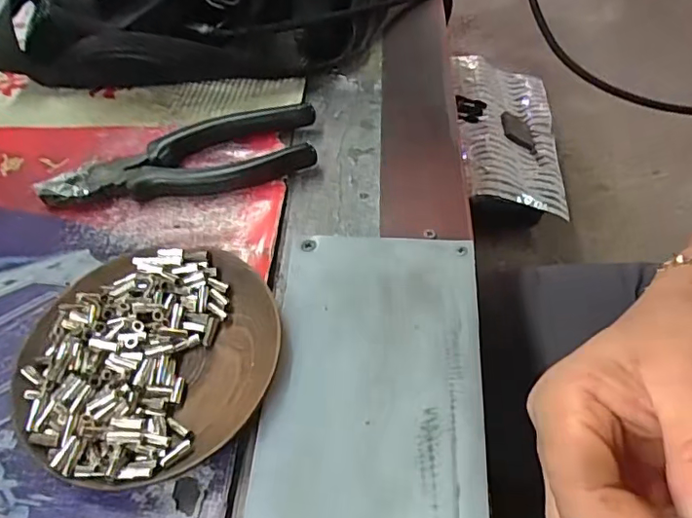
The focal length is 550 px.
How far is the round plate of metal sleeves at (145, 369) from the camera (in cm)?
25.0
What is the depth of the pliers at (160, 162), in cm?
33.0
